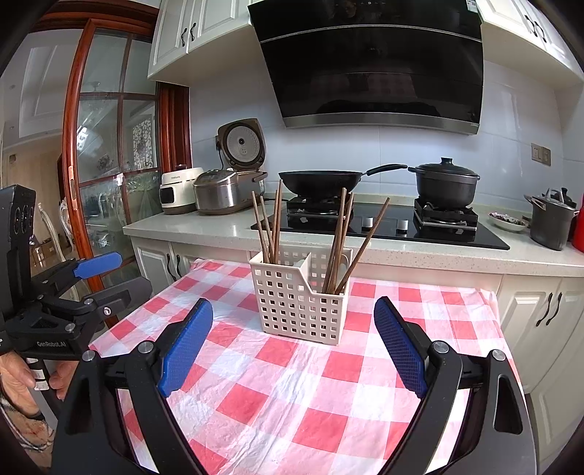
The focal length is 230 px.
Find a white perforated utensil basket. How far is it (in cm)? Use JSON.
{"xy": [291, 304], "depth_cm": 34.8}
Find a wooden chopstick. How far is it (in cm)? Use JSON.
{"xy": [380, 216], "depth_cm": 30.9}
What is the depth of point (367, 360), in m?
0.312
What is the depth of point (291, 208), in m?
0.797
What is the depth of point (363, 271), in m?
0.543
